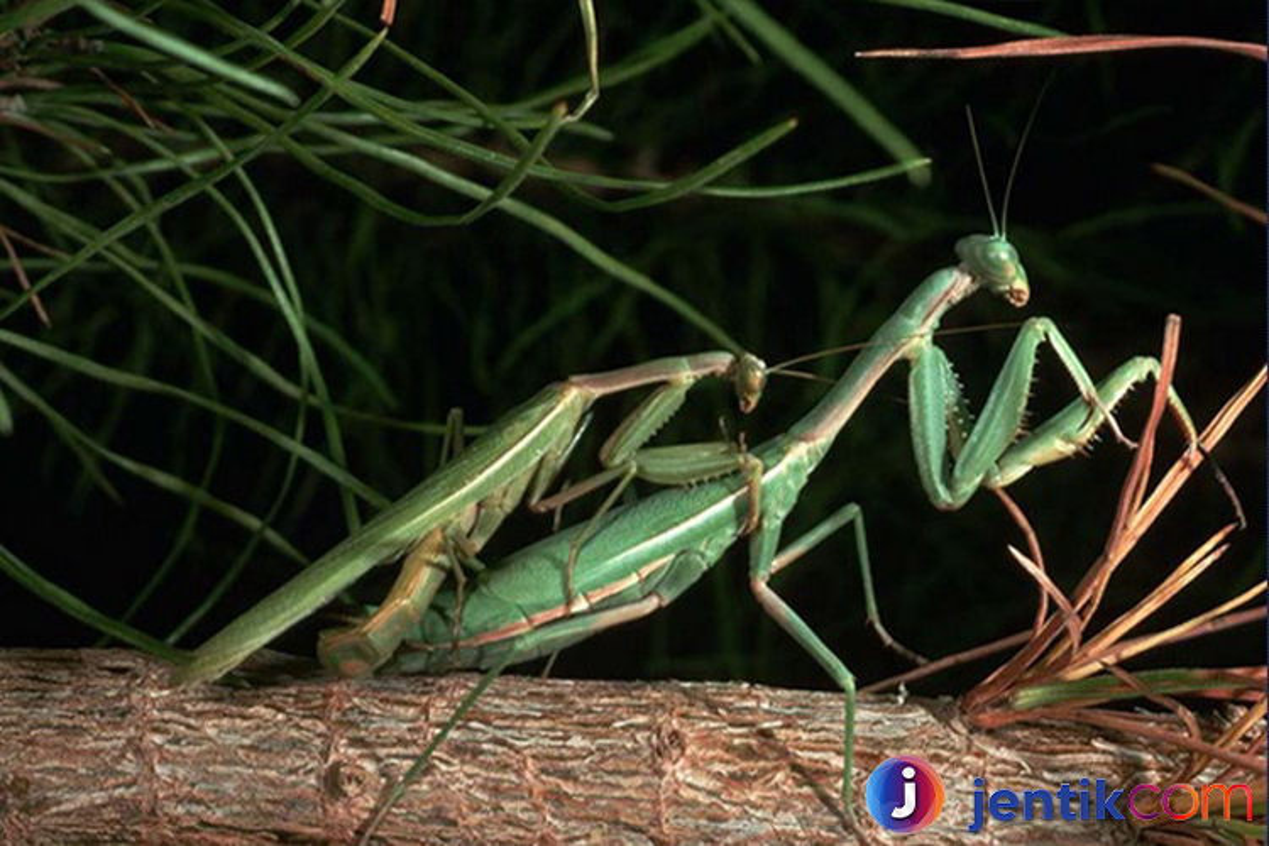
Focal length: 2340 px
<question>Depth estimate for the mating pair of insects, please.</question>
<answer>About 219 millimetres.</answer>
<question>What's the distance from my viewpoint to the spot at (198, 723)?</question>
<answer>About 198 millimetres.</answer>
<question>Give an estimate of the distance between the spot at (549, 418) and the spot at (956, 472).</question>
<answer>About 37 millimetres.</answer>
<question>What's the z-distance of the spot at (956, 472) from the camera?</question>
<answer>About 212 millimetres.</answer>
